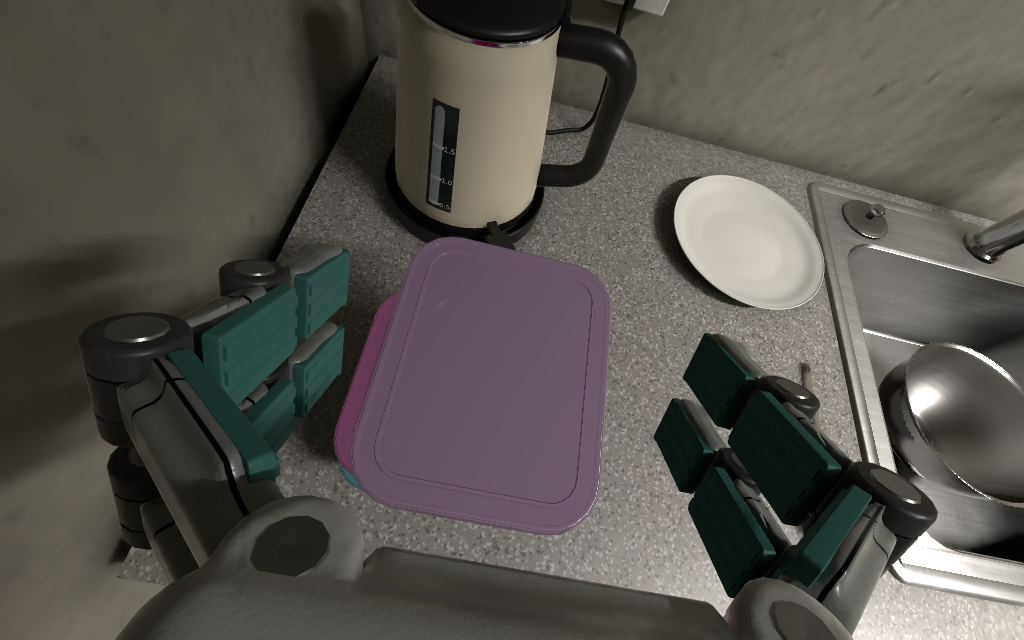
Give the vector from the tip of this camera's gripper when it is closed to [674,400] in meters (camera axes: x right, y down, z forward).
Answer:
(0.058, 0.018, 0.005)

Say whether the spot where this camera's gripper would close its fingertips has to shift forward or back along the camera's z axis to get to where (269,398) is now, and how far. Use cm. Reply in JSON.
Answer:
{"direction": "back", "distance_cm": 4.3}

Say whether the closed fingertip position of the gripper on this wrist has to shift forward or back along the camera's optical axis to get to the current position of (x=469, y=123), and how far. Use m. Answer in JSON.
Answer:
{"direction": "forward", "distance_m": 0.185}

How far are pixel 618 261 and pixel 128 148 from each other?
1.413ft

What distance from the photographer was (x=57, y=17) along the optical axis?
0.660 feet

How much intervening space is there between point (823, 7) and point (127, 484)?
2.160 feet

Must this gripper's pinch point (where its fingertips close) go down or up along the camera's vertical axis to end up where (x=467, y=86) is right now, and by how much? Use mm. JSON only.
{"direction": "up", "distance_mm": 184}

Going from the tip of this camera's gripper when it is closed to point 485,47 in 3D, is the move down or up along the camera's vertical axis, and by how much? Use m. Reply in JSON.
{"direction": "up", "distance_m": 0.198}

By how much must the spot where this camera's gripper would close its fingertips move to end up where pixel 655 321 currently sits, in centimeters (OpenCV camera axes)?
(15.8, -1.0, 31.6)

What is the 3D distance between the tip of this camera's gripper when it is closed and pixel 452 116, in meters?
0.255

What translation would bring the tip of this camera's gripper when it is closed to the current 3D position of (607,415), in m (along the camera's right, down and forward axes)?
(0.092, 0.082, 0.260)

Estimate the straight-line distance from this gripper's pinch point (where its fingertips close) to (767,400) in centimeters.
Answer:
7.7

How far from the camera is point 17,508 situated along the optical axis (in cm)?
23.6

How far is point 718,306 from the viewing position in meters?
0.488

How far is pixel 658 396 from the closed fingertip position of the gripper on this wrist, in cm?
32.2

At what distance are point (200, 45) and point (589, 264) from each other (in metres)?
0.382

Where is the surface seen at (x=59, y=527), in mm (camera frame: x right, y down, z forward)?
(-287, 132, 265)

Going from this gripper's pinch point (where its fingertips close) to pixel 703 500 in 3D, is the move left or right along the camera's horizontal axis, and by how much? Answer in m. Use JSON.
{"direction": "right", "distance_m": 0.055}

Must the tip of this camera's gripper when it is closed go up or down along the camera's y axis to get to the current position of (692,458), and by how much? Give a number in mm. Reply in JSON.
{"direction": "down", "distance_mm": 33}

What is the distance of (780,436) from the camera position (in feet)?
0.332
